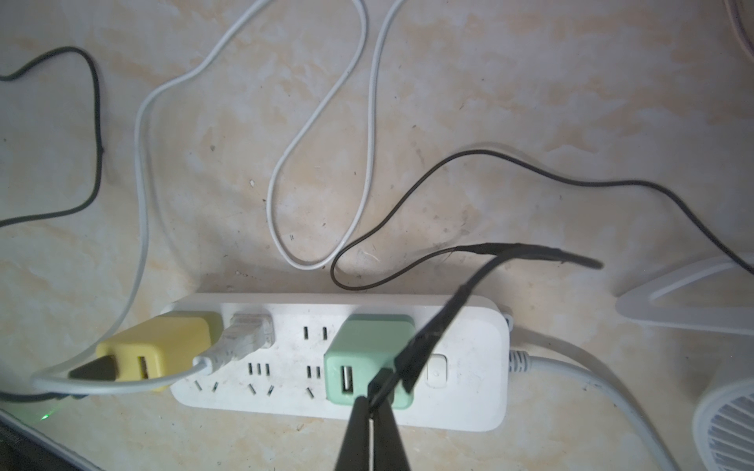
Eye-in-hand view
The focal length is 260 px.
> From the viewpoint of someone facing the lens, which side is the yellow adapter at 155,349 on when compared to the white power strip, right or left? Answer in JSON.
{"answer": "right"}
> If the aim is to nudge the yellow adapter at 155,349 so it ends up further from the green adapter at 373,337, should the gripper contact the yellow adapter at 155,349 on its left or right side from the camera's perspective? Answer in JSON.
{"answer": "right"}
